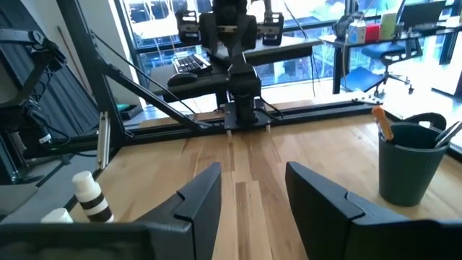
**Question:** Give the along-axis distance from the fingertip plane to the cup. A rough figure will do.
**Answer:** The cup lies ahead of the gripper tips, along the gripper axis, by 18 centimetres.

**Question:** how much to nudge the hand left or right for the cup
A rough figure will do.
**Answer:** The side-to-side move that centers the gripper on the cup is 22 centimetres right.

